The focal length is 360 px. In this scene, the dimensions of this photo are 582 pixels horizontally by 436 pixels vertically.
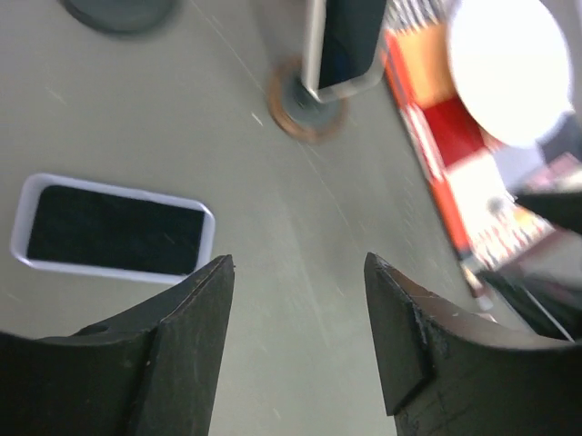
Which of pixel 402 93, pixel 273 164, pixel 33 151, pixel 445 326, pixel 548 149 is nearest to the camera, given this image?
pixel 445 326

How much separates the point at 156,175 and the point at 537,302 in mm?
333

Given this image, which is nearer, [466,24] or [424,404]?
[424,404]

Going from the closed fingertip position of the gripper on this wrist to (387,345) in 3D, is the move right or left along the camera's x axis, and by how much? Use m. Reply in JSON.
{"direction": "right", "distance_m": 0.027}

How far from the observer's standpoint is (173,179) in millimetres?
341

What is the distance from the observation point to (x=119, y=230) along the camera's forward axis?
1.025ft

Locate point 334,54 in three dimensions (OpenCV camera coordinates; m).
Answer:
(0.032, -0.135, 0.290)

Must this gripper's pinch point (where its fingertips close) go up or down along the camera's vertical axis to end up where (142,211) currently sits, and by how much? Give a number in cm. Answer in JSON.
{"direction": "up", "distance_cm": 2.6}

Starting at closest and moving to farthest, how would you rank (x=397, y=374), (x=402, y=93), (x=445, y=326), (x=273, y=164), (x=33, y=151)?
(x=445, y=326)
(x=397, y=374)
(x=33, y=151)
(x=273, y=164)
(x=402, y=93)

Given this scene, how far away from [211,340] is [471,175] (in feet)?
1.47

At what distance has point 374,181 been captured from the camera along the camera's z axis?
41.9 centimetres

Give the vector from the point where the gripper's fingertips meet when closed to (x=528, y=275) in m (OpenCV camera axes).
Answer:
(0.166, 0.022, 0.103)

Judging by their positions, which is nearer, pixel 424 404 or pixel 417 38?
pixel 424 404

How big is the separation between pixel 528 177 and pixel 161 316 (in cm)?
56.8

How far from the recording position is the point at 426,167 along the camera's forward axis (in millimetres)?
435

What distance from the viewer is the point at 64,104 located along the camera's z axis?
311 mm

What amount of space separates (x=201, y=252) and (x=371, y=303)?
236 mm

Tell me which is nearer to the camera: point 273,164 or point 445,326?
point 445,326

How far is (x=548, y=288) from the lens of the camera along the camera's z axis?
240mm

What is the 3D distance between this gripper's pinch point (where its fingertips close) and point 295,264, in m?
0.23

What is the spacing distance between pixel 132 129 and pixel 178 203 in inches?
3.22

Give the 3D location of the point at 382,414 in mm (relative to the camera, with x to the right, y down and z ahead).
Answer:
(101, 229, 411)

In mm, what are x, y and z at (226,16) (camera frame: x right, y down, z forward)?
(-71, -210, 366)

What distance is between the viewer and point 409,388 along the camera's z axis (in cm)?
8.7

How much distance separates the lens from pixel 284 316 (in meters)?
0.37

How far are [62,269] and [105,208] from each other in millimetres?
64

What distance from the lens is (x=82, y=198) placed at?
304 mm
